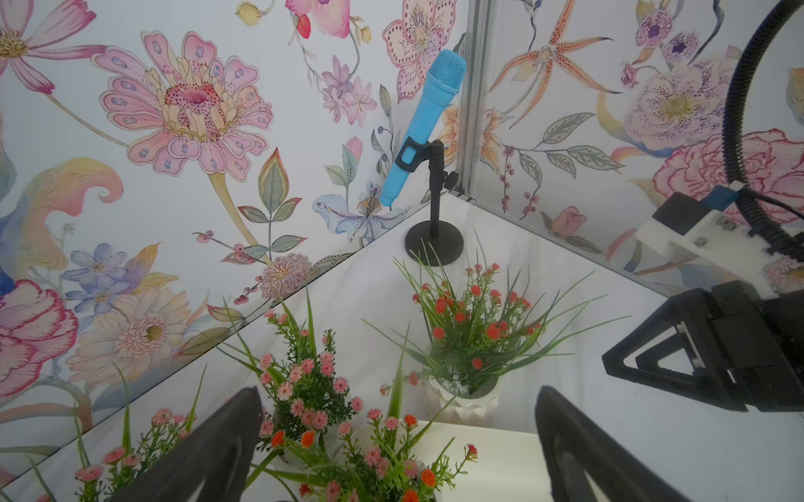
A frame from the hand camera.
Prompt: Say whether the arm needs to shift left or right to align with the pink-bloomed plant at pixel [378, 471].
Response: left

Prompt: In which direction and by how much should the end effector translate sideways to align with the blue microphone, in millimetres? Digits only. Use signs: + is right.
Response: 62

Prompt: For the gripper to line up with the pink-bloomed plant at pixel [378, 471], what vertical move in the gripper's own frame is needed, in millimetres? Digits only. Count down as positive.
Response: 110

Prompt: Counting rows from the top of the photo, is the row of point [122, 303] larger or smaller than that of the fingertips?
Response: smaller

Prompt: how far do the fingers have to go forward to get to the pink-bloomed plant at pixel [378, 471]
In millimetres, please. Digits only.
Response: 35

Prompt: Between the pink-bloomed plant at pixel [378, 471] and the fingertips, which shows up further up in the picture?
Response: the fingertips

